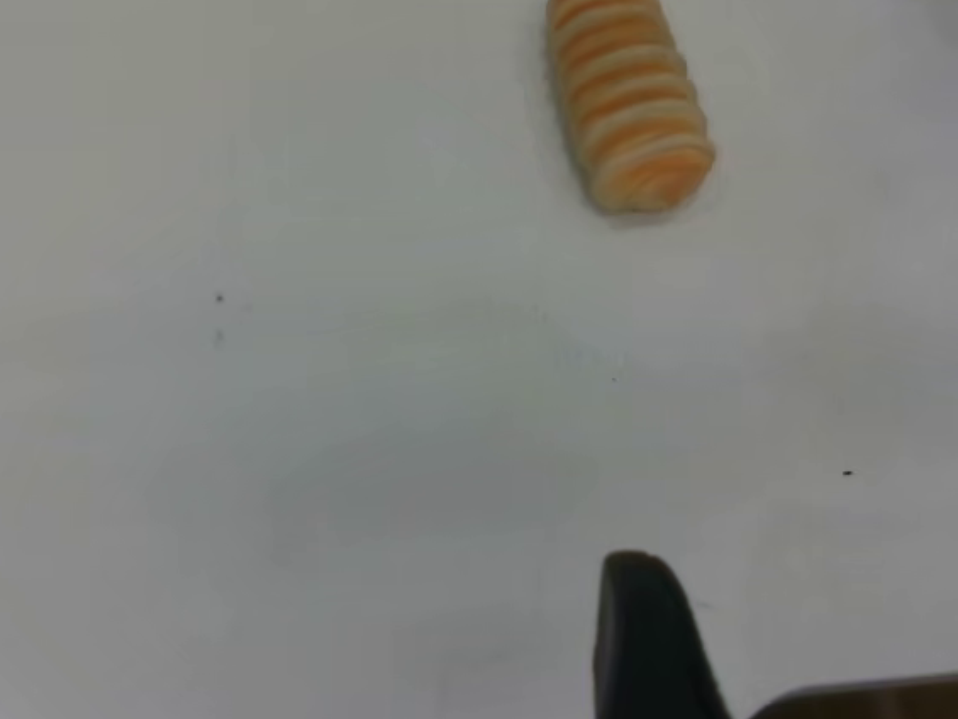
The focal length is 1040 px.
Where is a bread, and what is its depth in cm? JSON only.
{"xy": [628, 97], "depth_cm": 51.3}
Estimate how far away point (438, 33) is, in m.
0.585
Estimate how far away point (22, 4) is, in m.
0.601
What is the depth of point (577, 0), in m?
0.547
